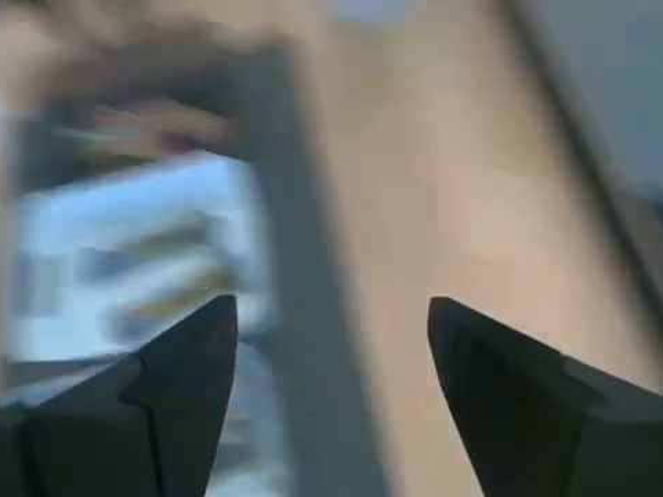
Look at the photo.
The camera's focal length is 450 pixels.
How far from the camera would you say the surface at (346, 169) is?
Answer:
The z-distance from the camera to the surface at (346, 169) is 41.9 centimeters.
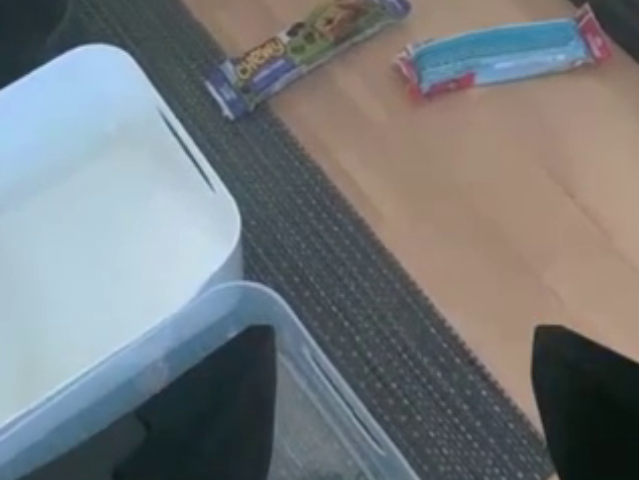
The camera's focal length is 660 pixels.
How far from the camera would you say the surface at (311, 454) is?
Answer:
The z-distance from the camera to the surface at (311, 454) is 33.4 centimeters.
